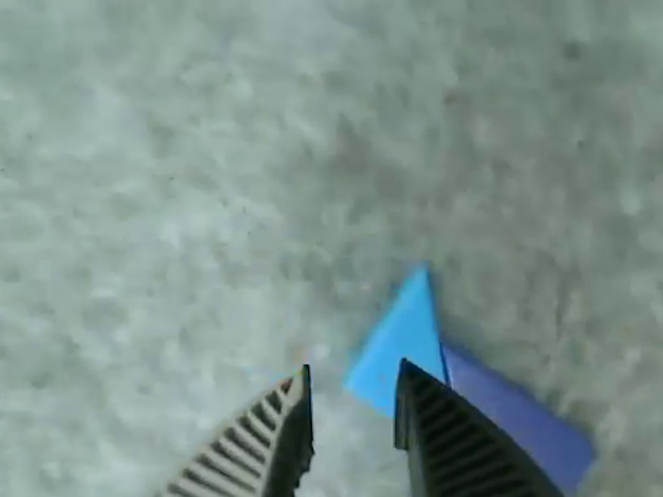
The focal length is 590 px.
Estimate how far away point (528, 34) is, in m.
0.138
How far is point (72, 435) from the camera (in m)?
0.153
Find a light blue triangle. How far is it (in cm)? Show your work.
Pixel: (406, 332)
Opposite edges: (378, 324), (444, 367)
Size in pixels = √((444 − 378)² + (367 − 324)²) = 79 px
Physical size ≈ 1.9 cm
Depth = focal length × physical size ÷ size in pixels = 590 × 1.9 ÷ 79 = 14.2 cm
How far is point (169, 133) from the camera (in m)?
0.139
